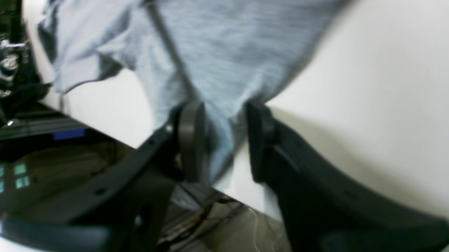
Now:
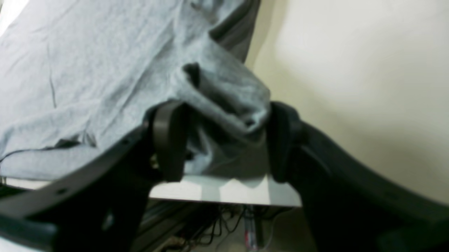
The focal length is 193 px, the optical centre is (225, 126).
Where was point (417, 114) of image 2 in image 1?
out of view
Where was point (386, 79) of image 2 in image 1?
out of view
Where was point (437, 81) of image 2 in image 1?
out of view
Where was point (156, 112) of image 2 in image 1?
on the gripper
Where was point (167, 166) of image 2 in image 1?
on the gripper
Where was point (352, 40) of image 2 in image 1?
out of view
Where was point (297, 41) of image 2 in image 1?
out of view
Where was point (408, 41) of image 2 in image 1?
out of view
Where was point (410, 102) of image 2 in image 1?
out of view
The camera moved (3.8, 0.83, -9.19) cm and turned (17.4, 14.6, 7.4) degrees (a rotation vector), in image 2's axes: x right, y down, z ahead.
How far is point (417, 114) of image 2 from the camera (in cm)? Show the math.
In image 1: out of view, so can't triangulate
Estimated depth ≈ 12.1 cm
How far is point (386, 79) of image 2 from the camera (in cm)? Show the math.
In image 1: out of view, so can't triangulate
Estimated depth ≈ 12.7 cm
